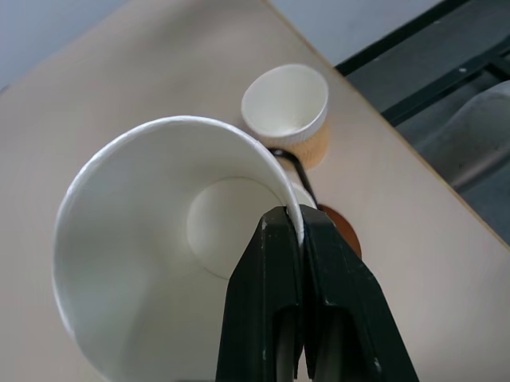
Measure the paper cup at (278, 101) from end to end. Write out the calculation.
Physical span ≈ 8.0 cm
Endpoints: (250, 86), (326, 127)
Span in pixels = √((326 - 250)² + (127 - 86)²) = 86 px
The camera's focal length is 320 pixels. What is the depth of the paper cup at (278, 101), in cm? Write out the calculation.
Distance from the camera = focal length · physical span / span in pixels = 320 · 8.0 / 86 = 29.8 cm
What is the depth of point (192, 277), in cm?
14.6
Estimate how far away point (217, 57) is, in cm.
42.5
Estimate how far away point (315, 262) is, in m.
0.066
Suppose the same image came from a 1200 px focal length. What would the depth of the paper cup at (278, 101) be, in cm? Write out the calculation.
Distance from the camera = focal length · physical span / span in pixels = 1200 · 8.0 / 86 = 111.6 cm
